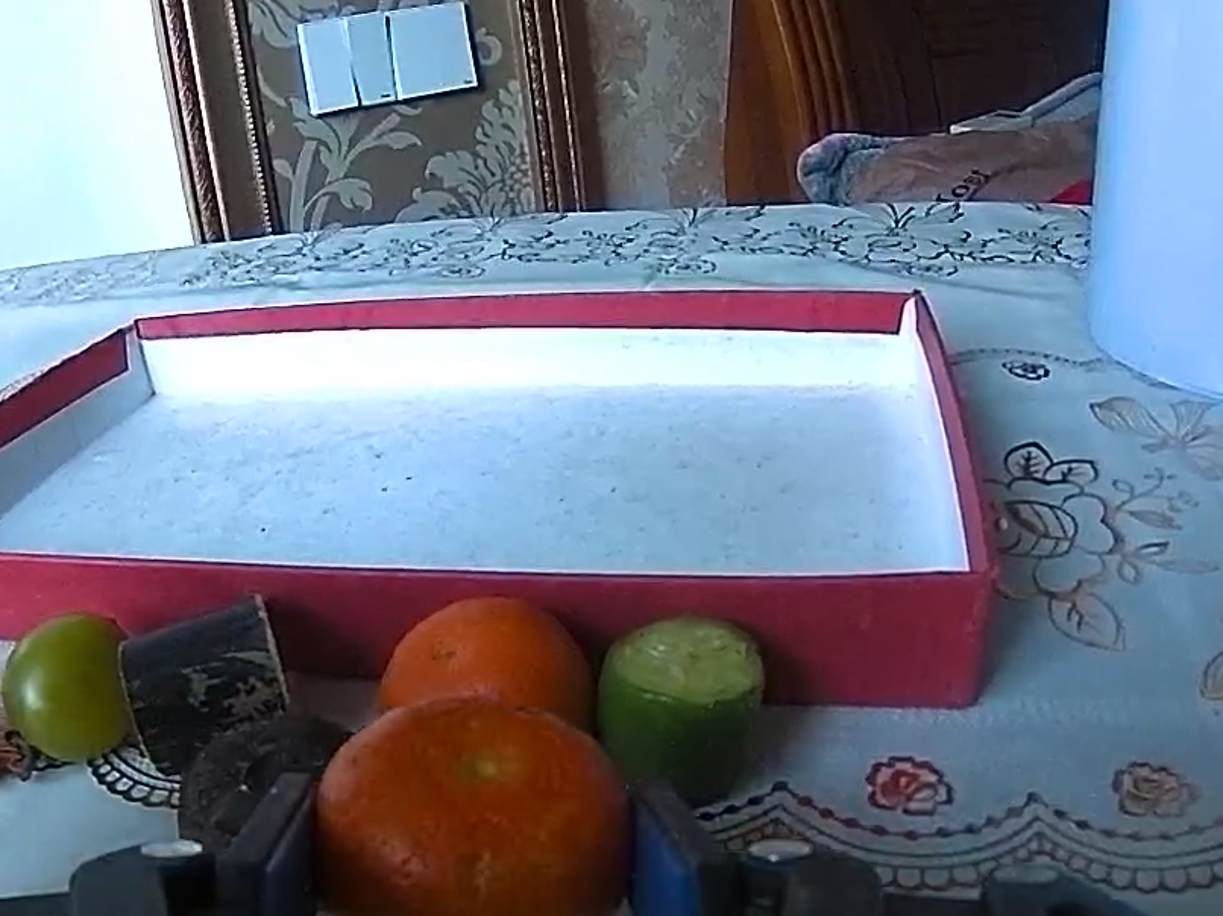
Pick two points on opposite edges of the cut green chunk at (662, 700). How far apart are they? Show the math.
True size ≈ 3.1 cm
Edges: (597, 683), (753, 725)
Size in pixels = √((753 − 597)² + (725 − 683)²) = 162 px
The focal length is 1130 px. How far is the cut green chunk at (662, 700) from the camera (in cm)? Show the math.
Depth = focal length × true size ÷ size in pixels = 1130 × 3.1 ÷ 162 = 21.6 cm
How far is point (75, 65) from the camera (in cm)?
92.8
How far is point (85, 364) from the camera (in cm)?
43.4
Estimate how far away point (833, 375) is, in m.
0.385
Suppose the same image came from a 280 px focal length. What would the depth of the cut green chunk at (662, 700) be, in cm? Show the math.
Depth = focal length × true size ÷ size in pixels = 280 × 3.1 ÷ 162 = 5.4 cm
